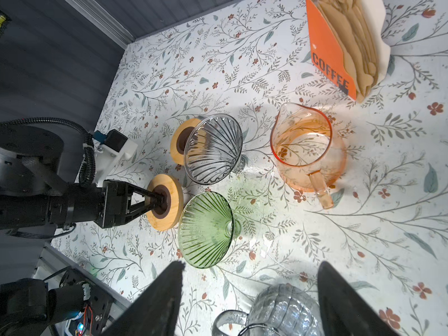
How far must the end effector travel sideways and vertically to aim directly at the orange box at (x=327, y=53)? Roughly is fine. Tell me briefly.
I'd say 12 centimeters right and 10 centimeters up.

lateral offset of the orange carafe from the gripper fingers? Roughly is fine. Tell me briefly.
Something like 10 centimeters right.

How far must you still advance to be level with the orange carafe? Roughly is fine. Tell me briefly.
Looks like 23 centimeters.

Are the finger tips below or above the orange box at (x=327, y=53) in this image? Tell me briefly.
In the image, the finger tips are below the orange box at (x=327, y=53).

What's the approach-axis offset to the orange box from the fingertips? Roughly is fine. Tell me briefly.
25 centimeters forward.

